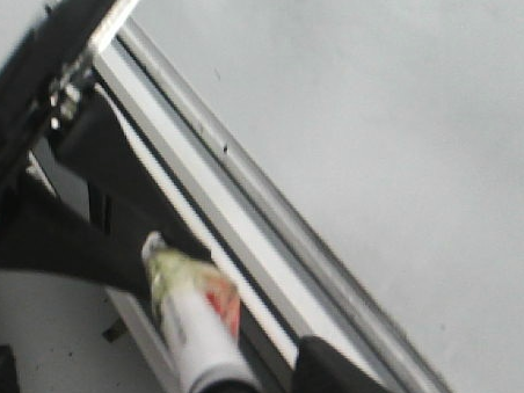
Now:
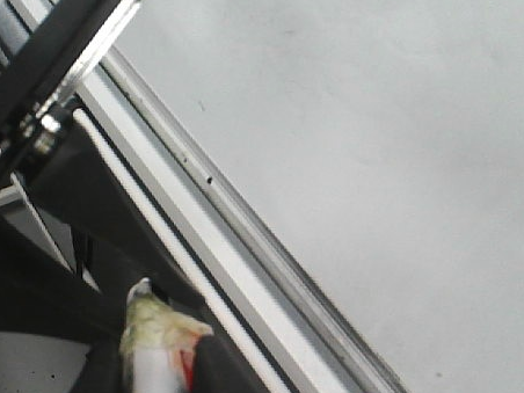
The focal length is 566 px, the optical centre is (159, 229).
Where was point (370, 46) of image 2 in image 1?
[378, 7]
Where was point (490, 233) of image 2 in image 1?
[491, 184]
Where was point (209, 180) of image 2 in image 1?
[224, 148]
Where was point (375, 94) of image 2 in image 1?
[382, 54]
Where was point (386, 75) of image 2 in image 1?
[393, 35]
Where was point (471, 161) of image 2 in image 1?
[472, 115]
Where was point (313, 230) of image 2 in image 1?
[324, 192]
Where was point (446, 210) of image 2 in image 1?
[450, 164]
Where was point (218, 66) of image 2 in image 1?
[233, 35]
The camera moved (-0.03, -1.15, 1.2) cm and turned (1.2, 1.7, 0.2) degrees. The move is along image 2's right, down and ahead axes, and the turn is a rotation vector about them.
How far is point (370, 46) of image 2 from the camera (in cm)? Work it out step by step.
Match in image 1: (378, 7)
Lens distortion: small
Without the rotation = (378, 7) rotated by (-1.2, -1.7, -0.2) degrees = (357, 22)
Parallax in y = 22 - 46 = -24 px
Pixels from centre = 22 - 229 = -207 px
Depth = (focal length * move down - pixels from centre * move ahead) / parallax = (566 * (-1.15) - (-207) * 1.2) / (-24) = (-650.9 - (-248.4)) / (-24) = -402.5 / (-24) = 16.8 cm
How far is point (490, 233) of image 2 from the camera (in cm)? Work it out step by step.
Match in image 1: (491, 184)
Lens distortion: small
Without the rotation = (491, 184) rotated by (-1.2, -1.7, -0.2) degrees = (468, 195)
Parallax in y = 195 - 233 = -38 px
Pixels from centre = 195 - 229 = -34 px
Depth = (focal length * move down - pixels from centre * move ahead) / parallax = (566 * (-1.15) - (-34) * 1.2) / (-38) = (-650.9 - (-40.8)) / (-38) = -610.1 / (-38) = 16.1 cm
